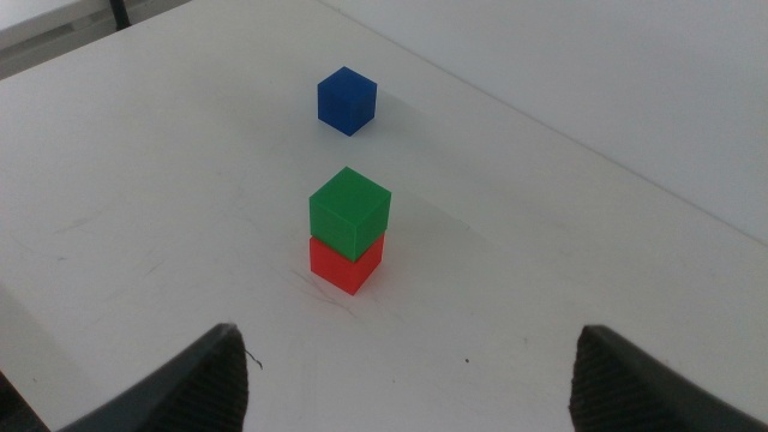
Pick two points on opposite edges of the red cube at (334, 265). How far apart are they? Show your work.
Actual size: about 6.4 cm
Endpoints: (311, 267), (377, 264)
Size in pixels = sqrt((377 - 311)^2 + (267 - 264)^2) = 66 px
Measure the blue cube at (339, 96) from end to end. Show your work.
Actual size: about 7.9 cm
Endpoints: (318, 85), (373, 115)
Size in pixels = sqrt((373 - 318)^2 + (115 - 85)^2) = 63 px
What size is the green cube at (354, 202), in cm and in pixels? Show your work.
Actual size: about 6.7 cm
Endpoints: (327, 244), (369, 180)
Size in pixels = sqrt((369 - 327)^2 + (244 - 180)^2) = 77 px
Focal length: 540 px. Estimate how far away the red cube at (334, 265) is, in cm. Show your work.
Distance = focal length * actual size / size in pixels = 540 * 6.4 / 66 = 52.4 cm
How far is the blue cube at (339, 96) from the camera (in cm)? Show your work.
Distance = focal length * actual size / size in pixels = 540 * 7.9 / 63 = 67.7 cm
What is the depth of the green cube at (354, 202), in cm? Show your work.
Distance = focal length * actual size / size in pixels = 540 * 6.7 / 77 = 47.0 cm
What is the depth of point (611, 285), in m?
0.564
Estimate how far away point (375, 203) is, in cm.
45.0
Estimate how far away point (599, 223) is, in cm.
61.7
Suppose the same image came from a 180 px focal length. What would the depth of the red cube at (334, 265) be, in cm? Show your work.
Distance = focal length * actual size / size in pixels = 180 * 6.4 / 66 = 17.5 cm
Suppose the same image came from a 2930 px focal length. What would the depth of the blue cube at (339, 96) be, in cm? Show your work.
Distance = focal length * actual size / size in pixels = 2930 * 7.9 / 63 = 367.4 cm
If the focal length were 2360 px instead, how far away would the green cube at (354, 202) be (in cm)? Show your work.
Distance = focal length * actual size / size in pixels = 2360 * 6.7 / 77 = 205.4 cm
